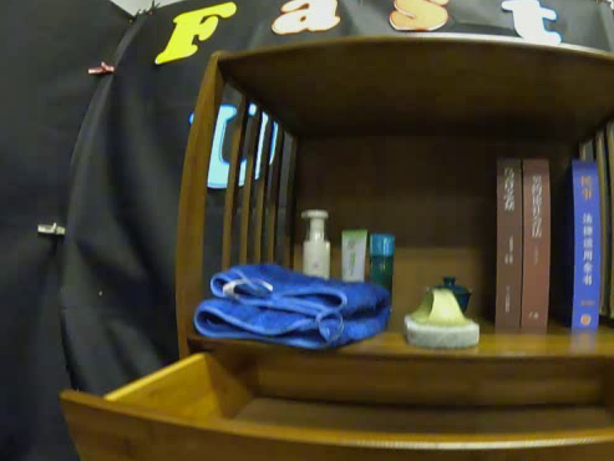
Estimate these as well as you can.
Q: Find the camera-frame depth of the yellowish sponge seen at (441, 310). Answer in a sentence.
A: The distance from the camera to the yellowish sponge seen at (441, 310) is 385 millimeters.
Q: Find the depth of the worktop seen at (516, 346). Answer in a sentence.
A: The distance from the camera to the worktop seen at (516, 346) is 348 millimeters.
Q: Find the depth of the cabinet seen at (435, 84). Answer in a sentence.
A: The distance from the camera to the cabinet seen at (435, 84) is 512 millimeters.
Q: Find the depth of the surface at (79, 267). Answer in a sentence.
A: The distance from the camera to the surface at (79, 267) is 1235 millimeters.
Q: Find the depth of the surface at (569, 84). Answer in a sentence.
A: The distance from the camera to the surface at (569, 84) is 429 millimeters.
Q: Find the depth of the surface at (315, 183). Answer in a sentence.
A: The distance from the camera to the surface at (315, 183) is 786 millimeters.
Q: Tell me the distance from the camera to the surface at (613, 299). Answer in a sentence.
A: The distance from the camera to the surface at (613, 299) is 456 millimeters.
